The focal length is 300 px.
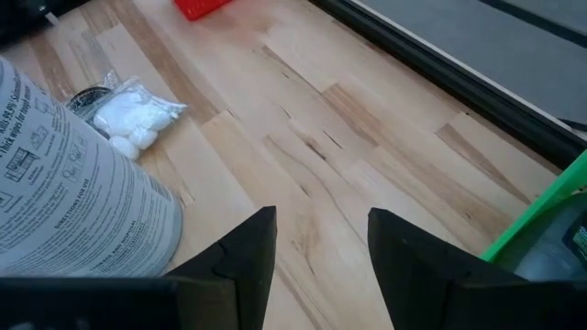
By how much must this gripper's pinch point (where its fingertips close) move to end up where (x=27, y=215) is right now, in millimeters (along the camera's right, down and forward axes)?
(-143, 6, 38)

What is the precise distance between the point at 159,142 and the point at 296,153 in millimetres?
158

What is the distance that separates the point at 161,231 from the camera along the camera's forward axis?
0.25 metres

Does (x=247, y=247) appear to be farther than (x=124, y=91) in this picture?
No

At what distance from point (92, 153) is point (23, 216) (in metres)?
0.05

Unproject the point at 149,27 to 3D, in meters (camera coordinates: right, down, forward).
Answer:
(-0.215, -0.206, 0.442)

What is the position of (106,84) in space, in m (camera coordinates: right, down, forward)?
(-0.247, -0.107, 0.391)

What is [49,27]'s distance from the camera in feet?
1.58

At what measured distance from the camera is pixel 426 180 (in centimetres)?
26.9

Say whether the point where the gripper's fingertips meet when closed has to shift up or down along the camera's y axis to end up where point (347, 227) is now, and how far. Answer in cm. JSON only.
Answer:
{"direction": "down", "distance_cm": 3.5}

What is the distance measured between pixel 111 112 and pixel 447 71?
362 mm

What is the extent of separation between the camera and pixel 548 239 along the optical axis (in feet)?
0.62

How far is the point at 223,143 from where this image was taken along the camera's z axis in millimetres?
321

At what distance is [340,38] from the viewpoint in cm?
37.2

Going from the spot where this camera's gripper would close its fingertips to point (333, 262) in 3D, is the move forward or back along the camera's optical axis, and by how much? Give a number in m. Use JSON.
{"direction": "forward", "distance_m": 0.137}

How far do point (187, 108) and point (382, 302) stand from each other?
289 mm

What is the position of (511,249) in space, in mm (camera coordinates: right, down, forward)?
(143, 55, 195)

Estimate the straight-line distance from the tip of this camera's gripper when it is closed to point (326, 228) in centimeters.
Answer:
15.7

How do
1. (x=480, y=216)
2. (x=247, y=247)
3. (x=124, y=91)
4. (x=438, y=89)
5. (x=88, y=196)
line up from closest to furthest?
(x=247, y=247), (x=88, y=196), (x=480, y=216), (x=438, y=89), (x=124, y=91)

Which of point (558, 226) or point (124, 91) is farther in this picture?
point (124, 91)

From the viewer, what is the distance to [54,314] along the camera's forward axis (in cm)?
3.6

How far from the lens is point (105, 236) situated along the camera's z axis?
7.64 inches

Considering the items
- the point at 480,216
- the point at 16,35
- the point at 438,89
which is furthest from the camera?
the point at 16,35

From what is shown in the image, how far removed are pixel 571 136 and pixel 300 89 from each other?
25.5cm

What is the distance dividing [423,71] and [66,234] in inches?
13.53

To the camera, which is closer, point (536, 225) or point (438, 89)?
point (536, 225)

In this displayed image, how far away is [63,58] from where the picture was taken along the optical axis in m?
0.44
